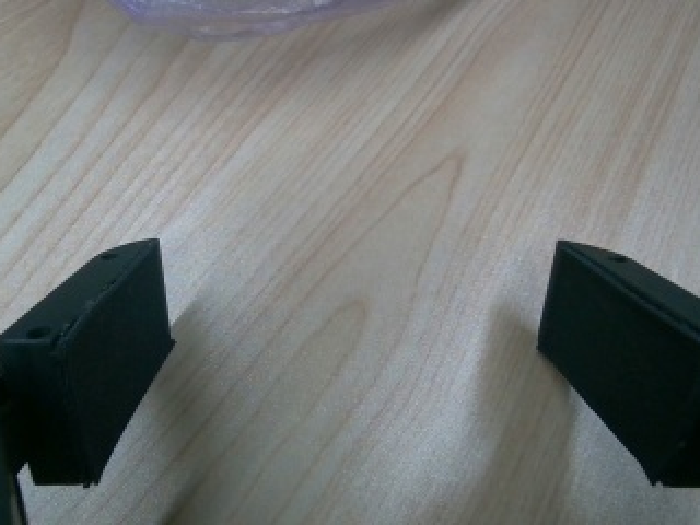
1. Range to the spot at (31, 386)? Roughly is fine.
2 in
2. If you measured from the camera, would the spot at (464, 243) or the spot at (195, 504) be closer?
the spot at (195, 504)
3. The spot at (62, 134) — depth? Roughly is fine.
5 in
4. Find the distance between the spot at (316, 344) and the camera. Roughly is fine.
4 in
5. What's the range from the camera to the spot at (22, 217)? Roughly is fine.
4 in
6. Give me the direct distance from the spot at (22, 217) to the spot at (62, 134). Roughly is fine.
1 in
